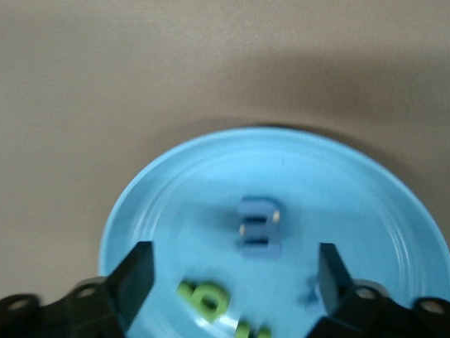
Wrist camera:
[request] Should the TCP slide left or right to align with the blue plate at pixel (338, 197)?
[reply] Right
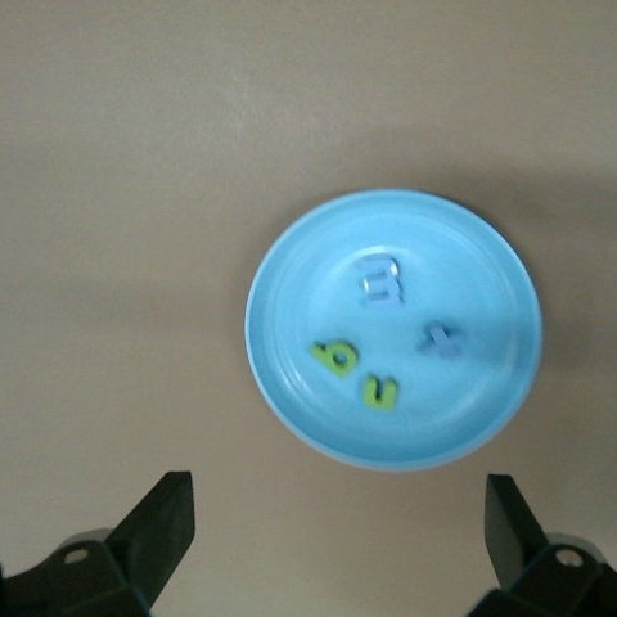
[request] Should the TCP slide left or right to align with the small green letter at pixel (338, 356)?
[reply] Left
